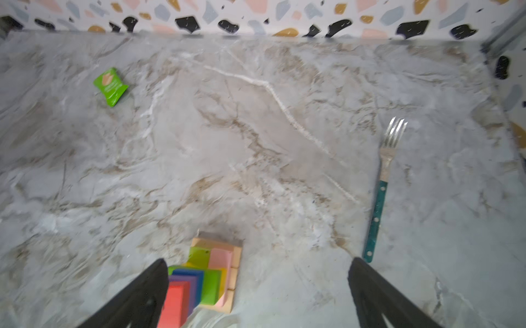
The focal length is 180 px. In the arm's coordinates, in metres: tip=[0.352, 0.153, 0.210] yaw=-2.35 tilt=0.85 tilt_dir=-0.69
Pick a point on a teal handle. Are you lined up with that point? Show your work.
Teal handle: at (383, 184)
Spot straight below the gripper: (269, 249)
Offset right in the image: about 0.177 m
Offset up in the image: about 0.086 m
Image right, in the arm's axes = (cos(yaw), sin(yaw)) = (cos(-2.35), sin(-2.35)) = (-0.703, -0.711)
Image up, in the arm's axes = (-sin(yaw), cos(yaw)) = (0.711, -0.703)
Move = offset right * image right + offset up * image up = 0.177 * (-0.703, -0.711) + 0.086 * (0.711, -0.703) = (-0.063, -0.186) m
Goal = tip + move = (0.352, 0.153) + (-0.063, -0.186) = (0.289, -0.033) m
Length of the move = sqrt((-0.063)^2 + (-0.186)^2) = 0.196 m
Lined up (within 0.02 m)? 0.196 >= 0.02, so no
